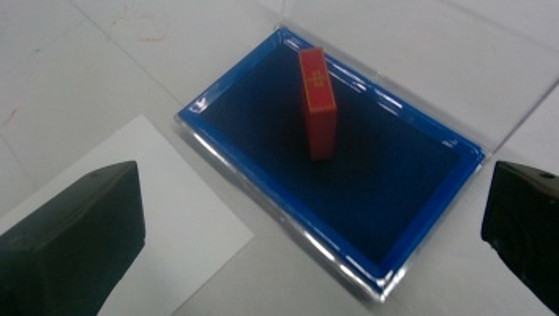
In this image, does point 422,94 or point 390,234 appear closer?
point 390,234

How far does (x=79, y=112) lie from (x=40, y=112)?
2.8cm

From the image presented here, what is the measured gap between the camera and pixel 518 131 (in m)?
0.18

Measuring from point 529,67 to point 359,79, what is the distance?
0.344ft

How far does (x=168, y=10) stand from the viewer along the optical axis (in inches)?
9.74

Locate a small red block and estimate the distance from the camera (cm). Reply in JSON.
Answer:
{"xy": [318, 103], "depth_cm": 12.8}

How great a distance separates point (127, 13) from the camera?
9.86 inches

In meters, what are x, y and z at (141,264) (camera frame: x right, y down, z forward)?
(-0.067, 0.052, 0.168)

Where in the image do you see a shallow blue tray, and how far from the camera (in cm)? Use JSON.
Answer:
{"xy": [411, 239], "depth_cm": 14.5}

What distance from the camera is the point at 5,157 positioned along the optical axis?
0.671ft

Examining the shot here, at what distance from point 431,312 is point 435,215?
0.04 m

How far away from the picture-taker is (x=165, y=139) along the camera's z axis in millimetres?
198

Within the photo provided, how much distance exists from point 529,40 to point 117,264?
24.6 cm

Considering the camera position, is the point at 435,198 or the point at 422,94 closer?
the point at 435,198

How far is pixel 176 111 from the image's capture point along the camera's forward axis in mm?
207

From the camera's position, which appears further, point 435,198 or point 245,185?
point 245,185

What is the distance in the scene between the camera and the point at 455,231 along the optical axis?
0.16 m

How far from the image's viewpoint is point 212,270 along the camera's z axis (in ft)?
0.54

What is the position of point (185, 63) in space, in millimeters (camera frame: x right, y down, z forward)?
(-61, -61, 223)
